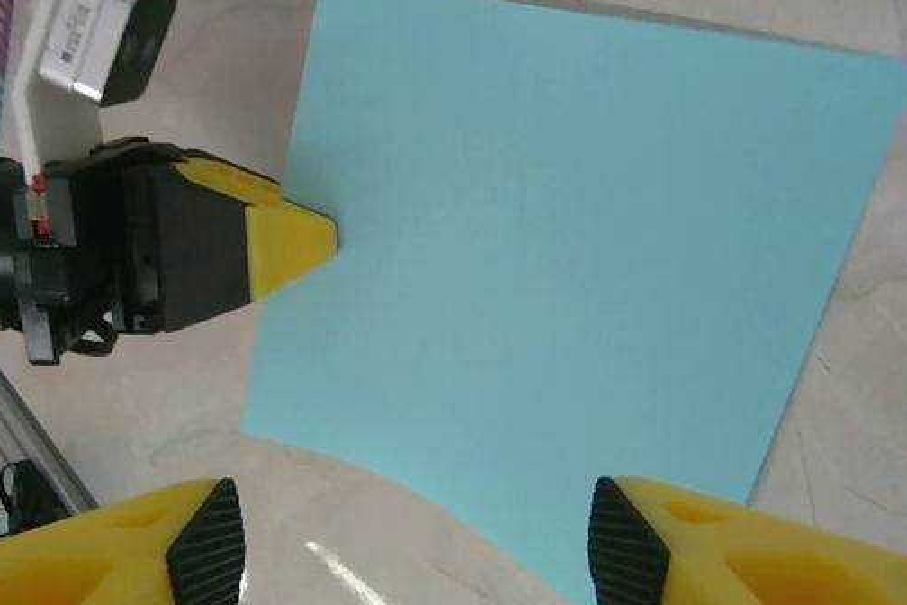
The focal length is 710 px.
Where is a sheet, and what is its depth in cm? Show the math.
Position in the image: (592, 265)
Edges: (519, 561), (620, 17)
Size in pixels = √((620 − 519)² + (561 − 17)²) = 553 px
Actual size ≈ 19.3 cm
Depth = focal length × actual size ÷ size in pixels = 710 × 19.3 ÷ 553 = 24.8 cm
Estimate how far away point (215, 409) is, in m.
0.390
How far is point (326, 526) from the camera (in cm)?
32.9
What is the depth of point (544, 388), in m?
0.250
